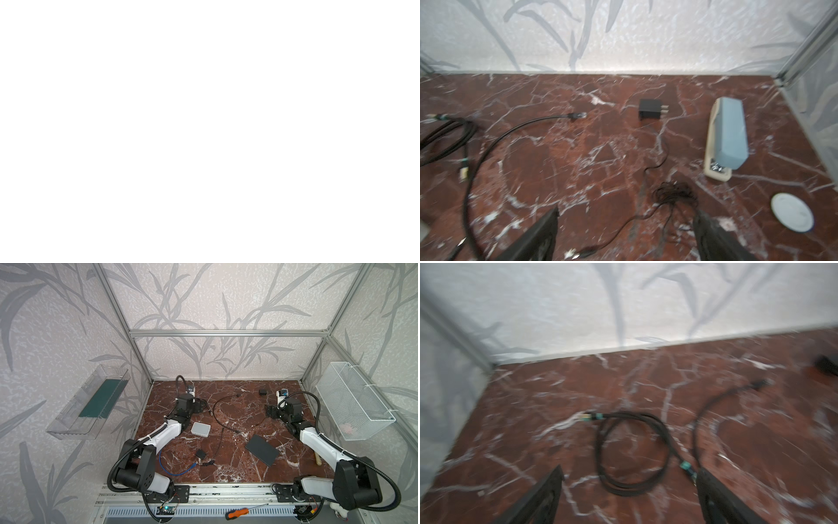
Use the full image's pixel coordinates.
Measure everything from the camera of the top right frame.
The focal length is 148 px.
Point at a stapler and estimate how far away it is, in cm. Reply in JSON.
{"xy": [726, 135], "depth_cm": 22.3}
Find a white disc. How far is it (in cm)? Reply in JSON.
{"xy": [792, 212], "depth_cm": 21.3}
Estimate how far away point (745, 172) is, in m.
0.25
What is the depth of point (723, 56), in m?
0.39
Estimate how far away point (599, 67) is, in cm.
47.0
